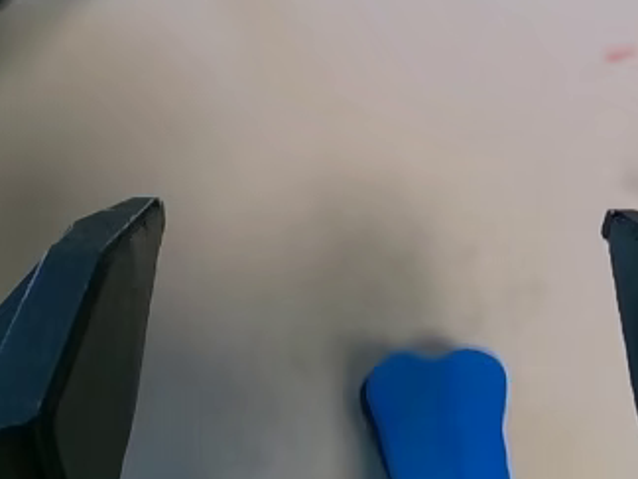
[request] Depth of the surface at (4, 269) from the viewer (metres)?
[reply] 0.172 metres
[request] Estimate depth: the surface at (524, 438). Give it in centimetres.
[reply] 16.2 centimetres
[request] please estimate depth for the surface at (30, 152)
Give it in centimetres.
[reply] 17.8 centimetres
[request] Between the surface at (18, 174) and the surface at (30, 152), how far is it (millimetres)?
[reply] 6 millimetres
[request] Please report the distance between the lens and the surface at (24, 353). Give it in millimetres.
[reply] 81 millimetres
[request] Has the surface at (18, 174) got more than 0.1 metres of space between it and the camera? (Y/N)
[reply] Y
